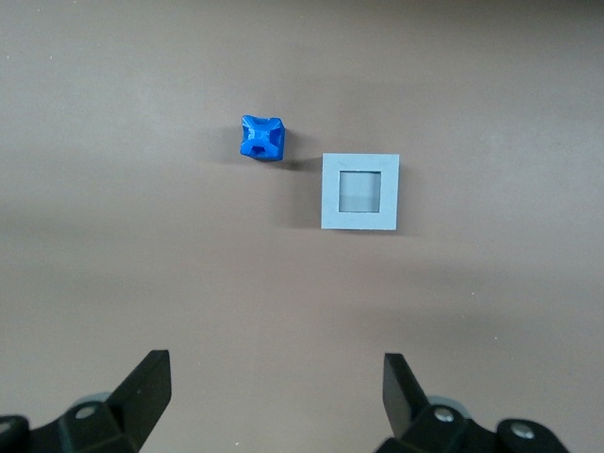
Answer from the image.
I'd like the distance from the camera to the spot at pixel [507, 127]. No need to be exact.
Around 50 centimeters
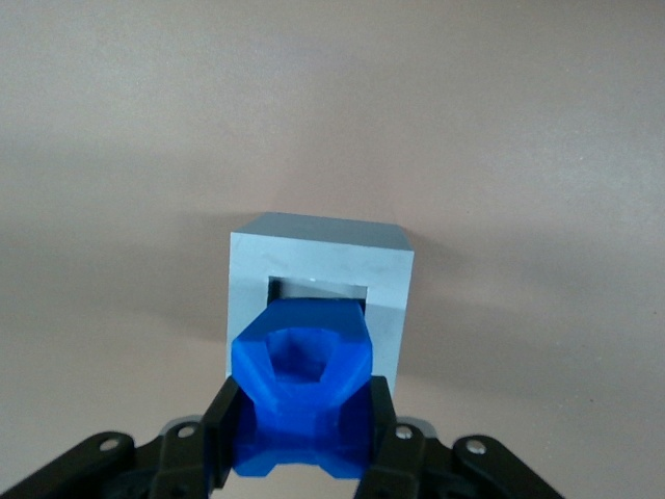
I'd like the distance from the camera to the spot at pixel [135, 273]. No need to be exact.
Around 28 centimeters
